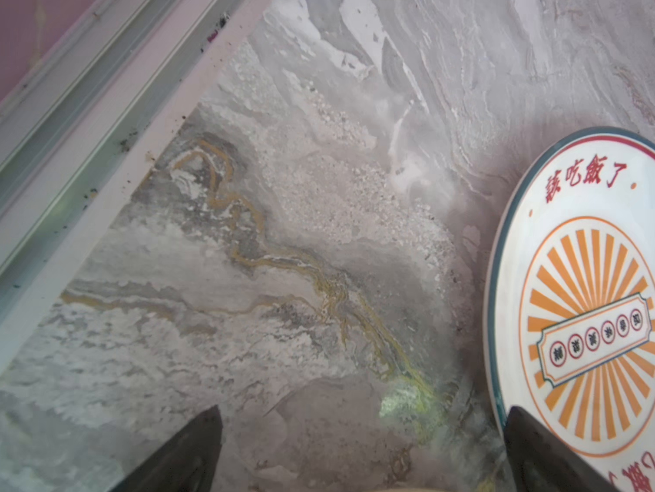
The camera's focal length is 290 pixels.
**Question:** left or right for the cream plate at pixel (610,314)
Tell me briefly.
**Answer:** Right for the cream plate at pixel (610,314).

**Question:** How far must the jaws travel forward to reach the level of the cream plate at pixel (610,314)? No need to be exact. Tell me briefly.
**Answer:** Approximately 8 centimetres.

